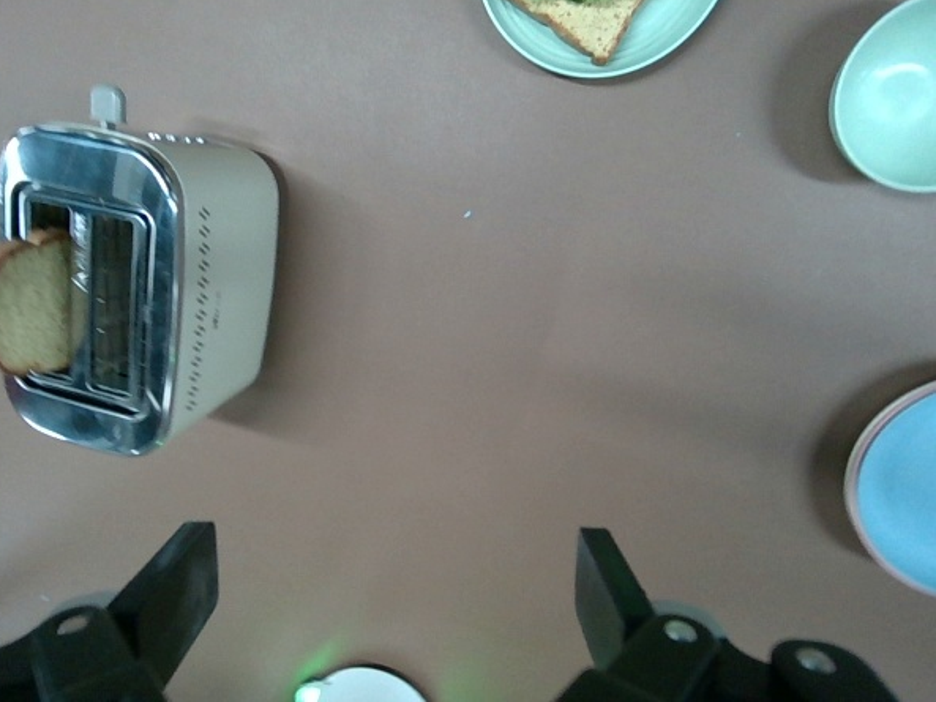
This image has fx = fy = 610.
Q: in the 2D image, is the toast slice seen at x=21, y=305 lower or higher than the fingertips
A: higher
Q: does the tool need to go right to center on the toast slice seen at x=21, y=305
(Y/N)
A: N
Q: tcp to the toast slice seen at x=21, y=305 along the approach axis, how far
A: roughly 0.275 m
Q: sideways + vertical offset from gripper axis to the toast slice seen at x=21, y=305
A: 0.286 m left, then 0.056 m up
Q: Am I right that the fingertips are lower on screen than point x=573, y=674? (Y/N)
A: N
